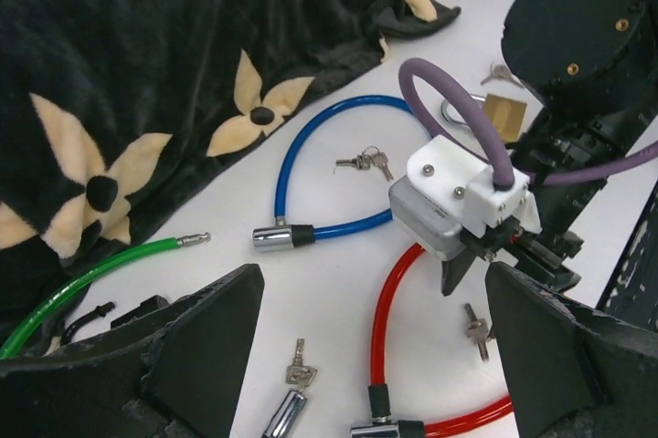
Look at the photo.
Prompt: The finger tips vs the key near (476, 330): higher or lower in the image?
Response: higher

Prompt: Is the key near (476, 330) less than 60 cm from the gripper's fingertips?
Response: yes

